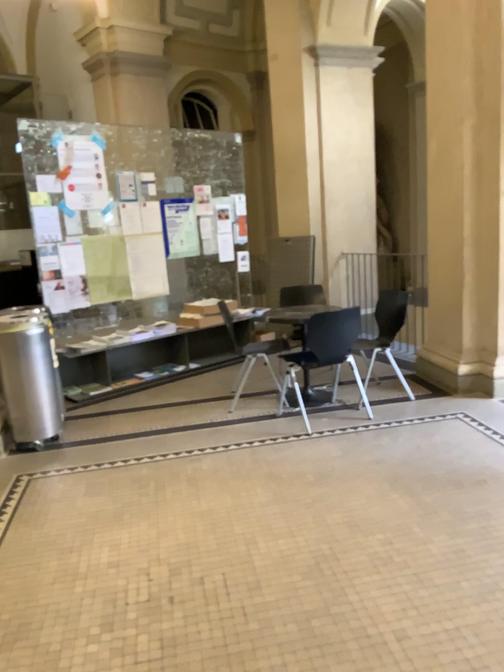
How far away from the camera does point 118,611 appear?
208cm

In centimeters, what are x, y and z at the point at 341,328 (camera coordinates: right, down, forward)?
(70, -5, 432)

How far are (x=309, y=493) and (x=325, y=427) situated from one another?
94 centimetres

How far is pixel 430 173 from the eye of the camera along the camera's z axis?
4453 millimetres

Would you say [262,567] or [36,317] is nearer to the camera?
[262,567]

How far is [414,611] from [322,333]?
2543 millimetres

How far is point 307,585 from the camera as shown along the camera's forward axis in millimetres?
2146

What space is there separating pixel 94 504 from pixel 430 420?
227 centimetres

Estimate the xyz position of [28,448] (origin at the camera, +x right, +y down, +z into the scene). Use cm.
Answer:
(-153, 78, 373)

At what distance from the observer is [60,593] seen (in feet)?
7.27

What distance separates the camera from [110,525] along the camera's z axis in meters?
2.70

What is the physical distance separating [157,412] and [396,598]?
105 inches

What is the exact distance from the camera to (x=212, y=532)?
8.41ft

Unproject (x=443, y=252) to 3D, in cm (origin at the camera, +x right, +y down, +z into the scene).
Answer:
(150, -65, 432)

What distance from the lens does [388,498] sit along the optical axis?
9.06 feet

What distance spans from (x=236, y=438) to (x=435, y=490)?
4.51 feet

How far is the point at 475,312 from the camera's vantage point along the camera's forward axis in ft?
13.8

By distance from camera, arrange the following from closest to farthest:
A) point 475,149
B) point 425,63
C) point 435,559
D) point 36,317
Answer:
point 435,559 → point 36,317 → point 475,149 → point 425,63

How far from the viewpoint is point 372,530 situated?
8.17 ft

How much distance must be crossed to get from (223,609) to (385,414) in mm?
2223

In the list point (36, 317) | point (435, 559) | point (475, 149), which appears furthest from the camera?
point (475, 149)
